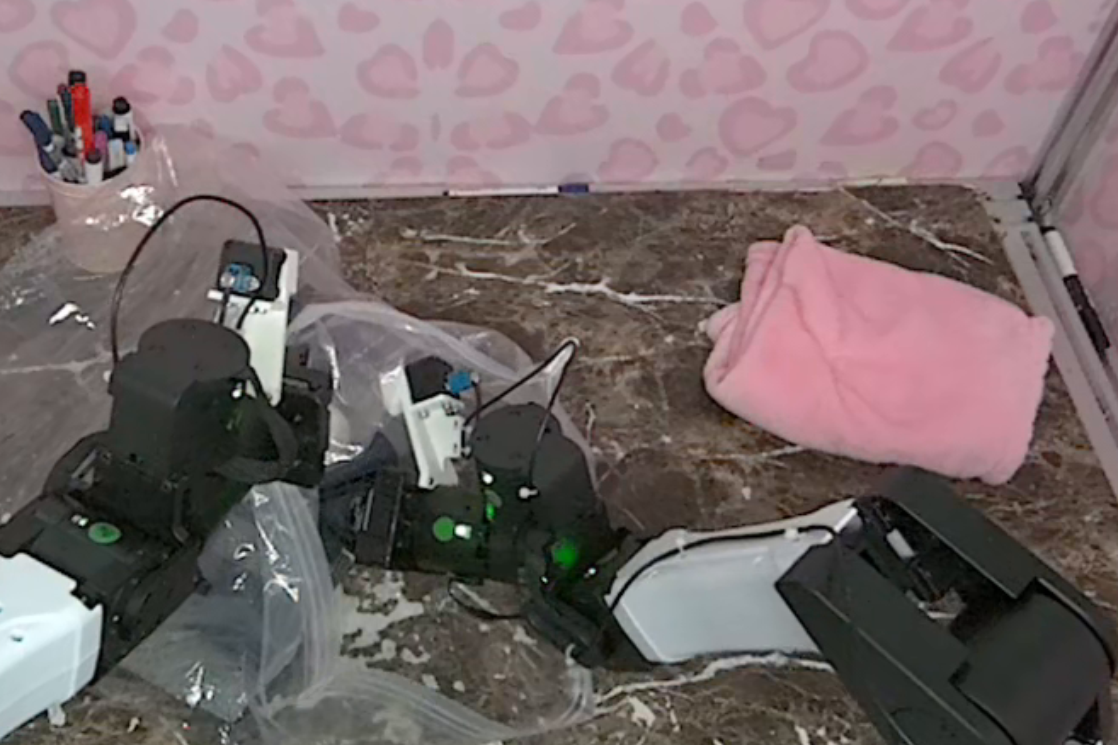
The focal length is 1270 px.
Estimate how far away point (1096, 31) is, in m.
1.13
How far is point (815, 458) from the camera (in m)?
1.04
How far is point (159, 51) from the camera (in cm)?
114.9
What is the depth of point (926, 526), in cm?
56.8
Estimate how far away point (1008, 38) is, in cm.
114.6
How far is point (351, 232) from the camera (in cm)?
121.3
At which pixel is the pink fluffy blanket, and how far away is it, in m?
(848, 354), 1.062 m
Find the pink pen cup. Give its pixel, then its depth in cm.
(102, 223), 109.3 cm
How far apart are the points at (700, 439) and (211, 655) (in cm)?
44.2
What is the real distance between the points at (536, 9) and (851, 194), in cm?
38.0
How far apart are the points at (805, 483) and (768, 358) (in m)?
0.10
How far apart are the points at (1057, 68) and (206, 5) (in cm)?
77.6
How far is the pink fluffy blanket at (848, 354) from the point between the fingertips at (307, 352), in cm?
49.2
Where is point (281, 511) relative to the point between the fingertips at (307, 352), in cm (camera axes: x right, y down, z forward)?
-1.4, 9.8, -3.8
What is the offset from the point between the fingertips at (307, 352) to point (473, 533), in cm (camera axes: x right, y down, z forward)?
10.9, 11.6, -2.0
